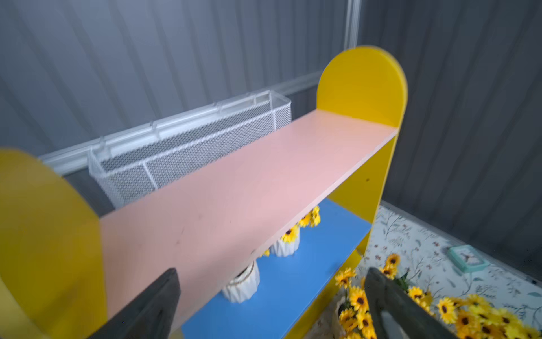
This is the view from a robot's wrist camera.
in gripper-cam coordinates, is the white sunflower pot near (241, 287) an up move or a down move? Format: JSON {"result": "down"}
Distance and direction, both horizontal and vertical, from the gripper's aim to the blue board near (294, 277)? Answer in cm. Format: JSON Use signs: + is left and up. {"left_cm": -5.5, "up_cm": -31.8}
Quick check: fingertips to the white sunflower pot near (241, 287), along the approach axis, how far? Answer in cm. Format: JSON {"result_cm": 17.6}
Is the white sunflower pot near (241, 287) on the left or right of the gripper as seen in the photo? Format: JSON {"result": "left"}
I need the approach-axis distance from the fingertips to the blue board. Answer in cm. Format: JSON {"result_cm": 22.4}
